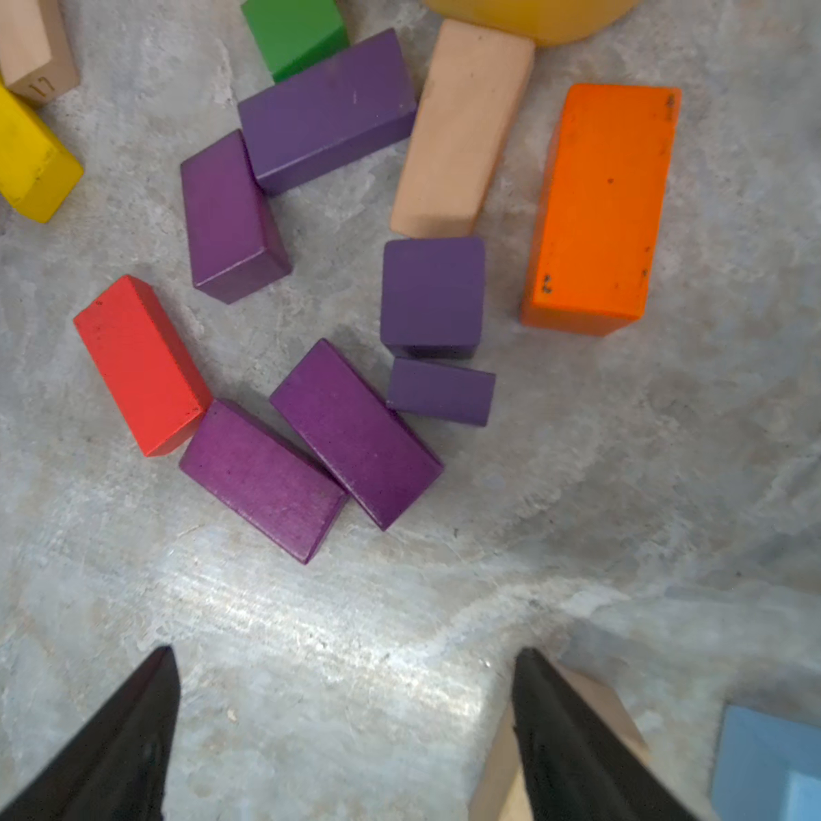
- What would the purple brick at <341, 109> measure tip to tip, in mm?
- The overall length of the purple brick at <341, 109> works out to 59 mm.
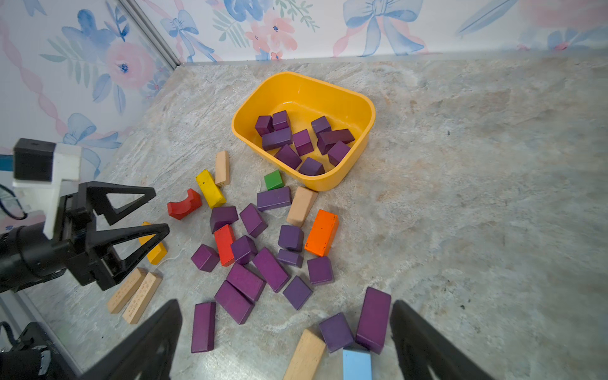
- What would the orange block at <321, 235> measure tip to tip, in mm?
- The overall length of the orange block at <321, 235> works out to 62 mm.
